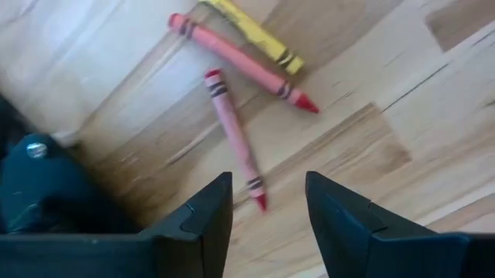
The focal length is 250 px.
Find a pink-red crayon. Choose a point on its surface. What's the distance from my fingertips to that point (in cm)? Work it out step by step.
Where the fingertips would meet: pixel (272, 184), depth ~ 11.0 cm
Pink-red crayon: pixel (182, 25), depth ~ 13.6 cm
Forward = object depth - fingertip depth = 13.6 - 11.0 = 2.6 cm
Right of the fingertips ~ -4.6 cm
Down from the fingertips ~ -8.2 cm
Total distance = sqrt(forward**2 + right**2 + down**2) = sqrt(2.6**2 + (-4.6)**2 + (-8.2)**2) = 9.8 cm
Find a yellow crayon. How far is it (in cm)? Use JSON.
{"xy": [257, 35], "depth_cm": 13.0}
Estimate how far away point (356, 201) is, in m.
0.076
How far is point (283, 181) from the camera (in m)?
0.160
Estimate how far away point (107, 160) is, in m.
0.169
